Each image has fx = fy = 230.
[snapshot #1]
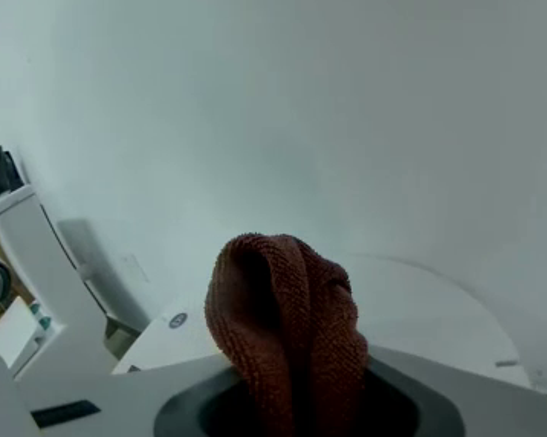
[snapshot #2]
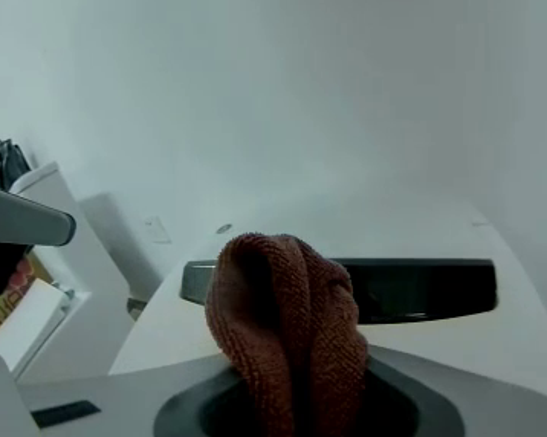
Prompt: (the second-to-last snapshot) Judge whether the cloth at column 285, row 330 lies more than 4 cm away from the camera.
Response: yes

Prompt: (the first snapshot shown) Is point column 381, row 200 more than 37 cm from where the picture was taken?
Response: no

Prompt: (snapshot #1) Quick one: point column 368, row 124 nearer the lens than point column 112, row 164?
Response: yes

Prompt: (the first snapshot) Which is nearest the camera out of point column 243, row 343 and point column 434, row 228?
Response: Point column 243, row 343 is closer.

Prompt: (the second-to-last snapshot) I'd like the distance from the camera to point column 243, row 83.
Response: About 23.6 cm.

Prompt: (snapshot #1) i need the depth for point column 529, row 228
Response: I'd say 16.1 cm.

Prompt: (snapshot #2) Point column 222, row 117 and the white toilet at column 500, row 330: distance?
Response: Around 44.9 cm, point to point.

